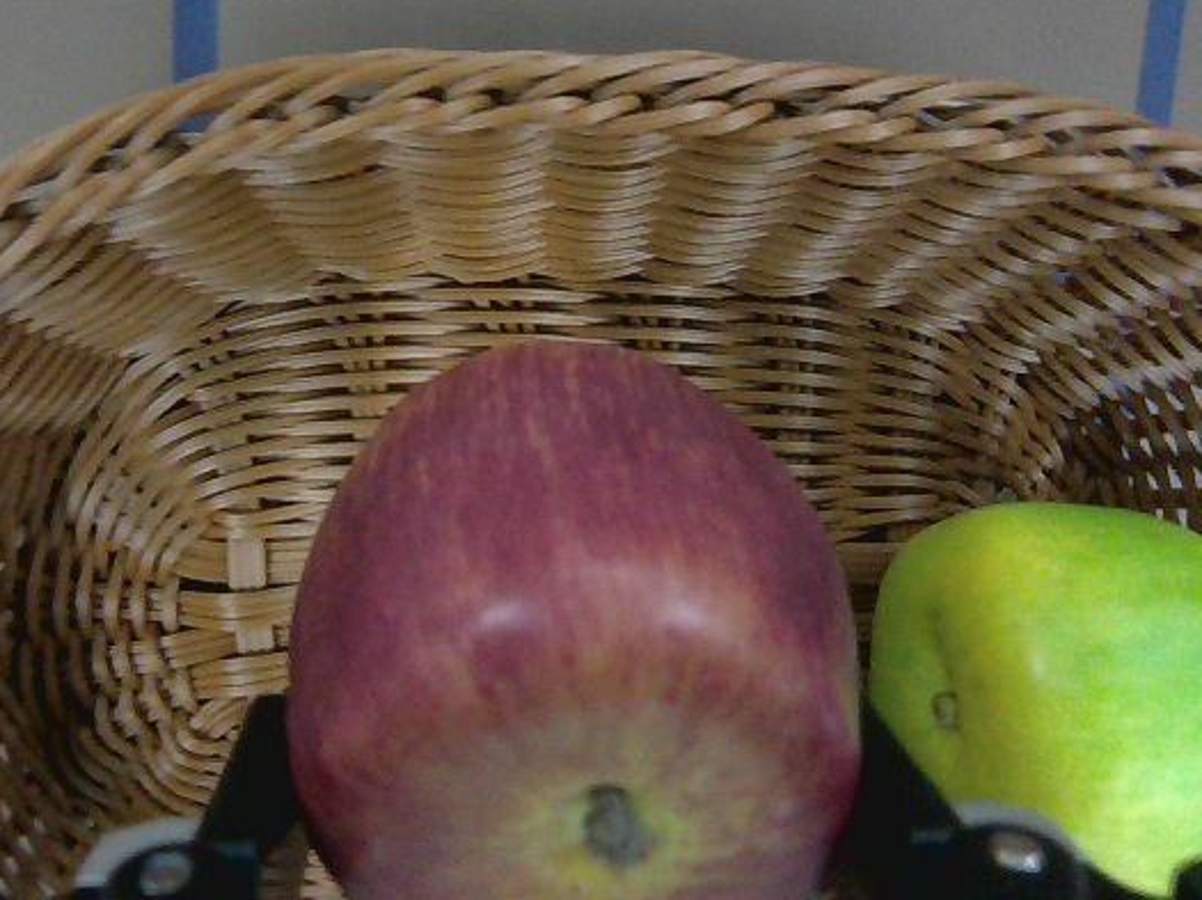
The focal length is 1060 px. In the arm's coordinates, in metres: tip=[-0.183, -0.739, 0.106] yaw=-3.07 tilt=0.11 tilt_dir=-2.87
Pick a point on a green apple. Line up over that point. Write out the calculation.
Green apple: pixel (1052, 603)
Spot straight below the gripper: (552, 733)
Offset right in the image ≈ 0.104 m
Offset up in the image ≈ 0.003 m
Image right, in the arm's axes = (cos(yaw), sin(yaw)) = (cos(-3.07), sin(-3.07)) = (-0.997, -0.072)
Image up, in the arm's axes = (-sin(yaw), cos(yaw)) = (0.072, -0.997)
Move = offset right × image right + offset up × image up = 0.104 × (-0.997, -0.072) + 0.003 × (0.072, -0.997) = (-0.103, -0.010) m
Target = tip + move = (-0.183, -0.739) + (-0.103, -0.010) = (-0.286, -0.749) m
Distance to move = √((-0.103)² + (-0.010)²) = 0.103 m
Lined up to begin with (within 0.02 m)? 0.103 ≥ 0.02, so no
